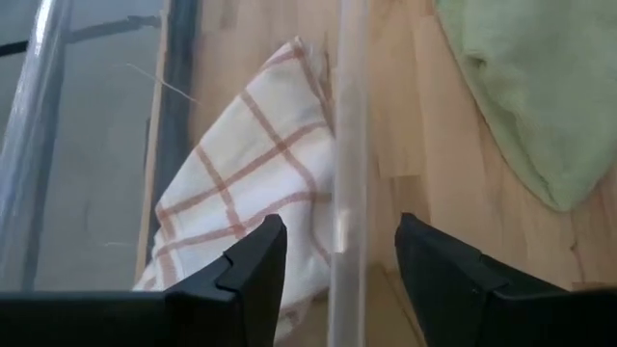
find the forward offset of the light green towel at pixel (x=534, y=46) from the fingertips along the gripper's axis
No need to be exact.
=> Approx. 13 cm.
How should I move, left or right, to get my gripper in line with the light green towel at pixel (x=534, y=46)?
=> Right, I think.
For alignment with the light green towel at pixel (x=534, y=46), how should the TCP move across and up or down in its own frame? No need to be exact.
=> Shift 14 cm to the right and 7 cm up.
